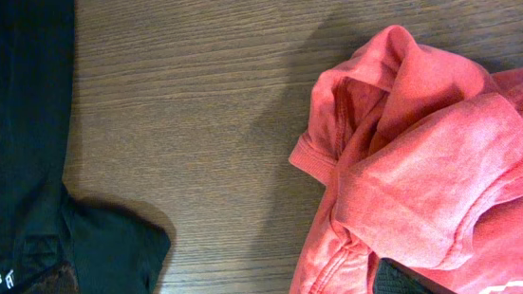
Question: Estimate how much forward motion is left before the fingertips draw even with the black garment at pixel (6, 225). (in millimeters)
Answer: 166

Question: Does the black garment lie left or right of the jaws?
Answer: left

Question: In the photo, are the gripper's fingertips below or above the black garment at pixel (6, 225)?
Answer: below

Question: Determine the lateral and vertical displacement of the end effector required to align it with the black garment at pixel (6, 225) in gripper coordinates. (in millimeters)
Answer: 211 to the left / 106 down

